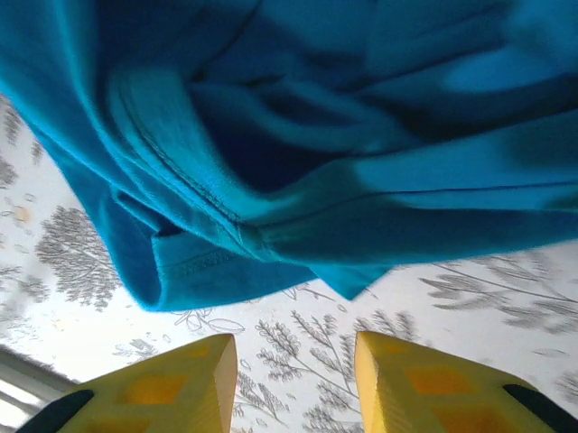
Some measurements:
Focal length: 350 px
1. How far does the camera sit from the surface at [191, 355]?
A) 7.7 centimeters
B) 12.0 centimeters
A
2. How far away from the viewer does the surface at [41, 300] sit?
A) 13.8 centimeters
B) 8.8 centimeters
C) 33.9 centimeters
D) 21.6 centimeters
D
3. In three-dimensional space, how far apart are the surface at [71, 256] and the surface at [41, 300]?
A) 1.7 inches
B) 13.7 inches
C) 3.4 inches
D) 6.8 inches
A
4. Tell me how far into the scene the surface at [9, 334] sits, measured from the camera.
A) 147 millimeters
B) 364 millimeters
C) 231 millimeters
C
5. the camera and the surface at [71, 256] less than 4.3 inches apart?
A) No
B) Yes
A
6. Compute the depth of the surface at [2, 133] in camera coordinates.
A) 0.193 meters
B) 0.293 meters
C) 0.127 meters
A
